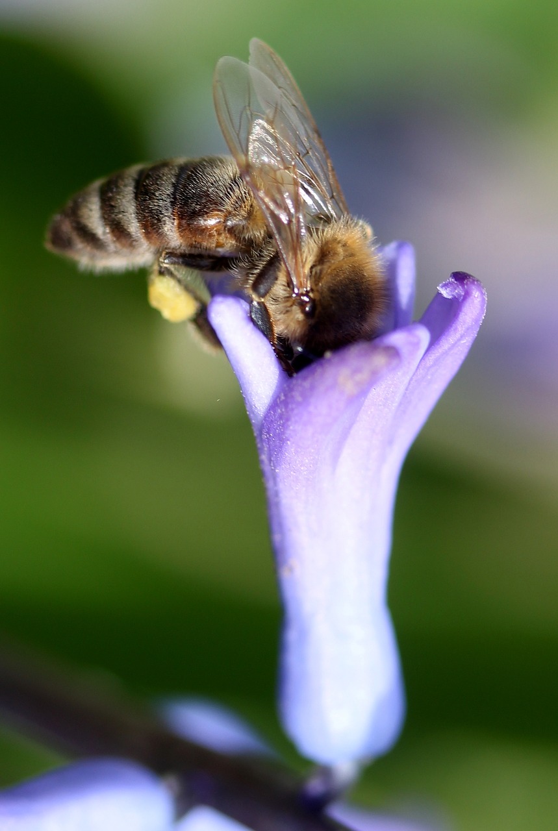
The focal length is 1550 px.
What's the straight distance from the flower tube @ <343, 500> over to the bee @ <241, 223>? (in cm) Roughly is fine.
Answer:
1 centimeter.
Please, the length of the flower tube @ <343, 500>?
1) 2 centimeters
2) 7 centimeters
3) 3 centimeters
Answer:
1
